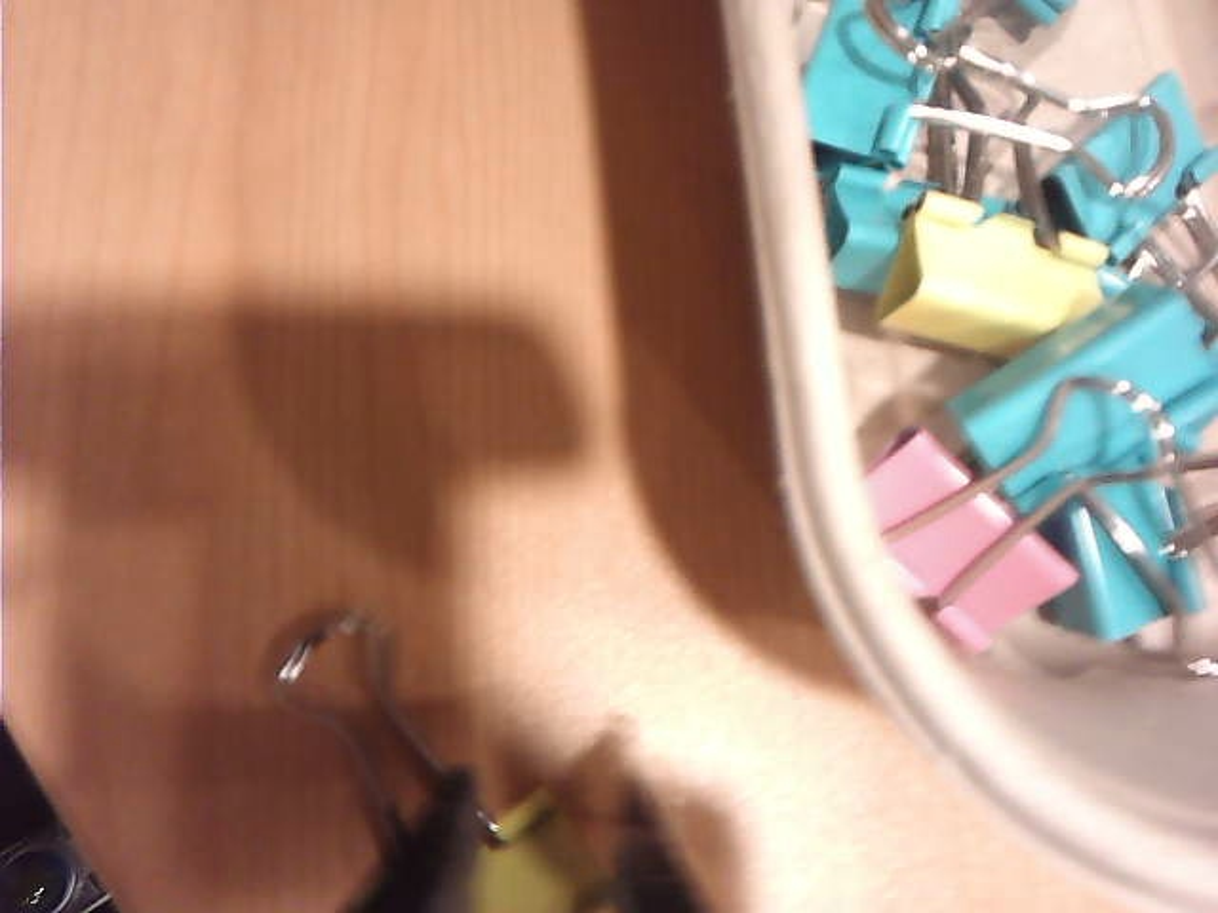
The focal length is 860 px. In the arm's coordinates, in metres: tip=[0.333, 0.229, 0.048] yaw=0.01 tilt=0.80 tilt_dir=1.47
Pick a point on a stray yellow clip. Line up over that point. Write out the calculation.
Stray yellow clip: pixel (516, 872)
Where the gripper would land: (537, 774)
Error right in the image: about -0.002 m
Error up in the image: about -0.010 m
Image right, in the arm's axes = (cos(yaw), sin(yaw)) = (cos(0.01), sin(0.01)) = (1.000, 0.010)
Image up, in the arm's axes = (-sin(yaw), cos(yaw)) = (-0.010, 1.000)
Move = error right * image right + error up * image up = -0.002 * (1.000, 0.010) + (-0.010) * (-0.010, 1.000) = (-0.002, -0.010) m
Target = tip + move = (0.333, 0.229) + (-0.002, -0.010) = (0.331, 0.219) m
Length of the move = sqrt((-0.002)^2 + (-0.010)^2) = 0.010 m
Lined up before the move (within 0.02 m)? 0.010 < 0.02, so yes
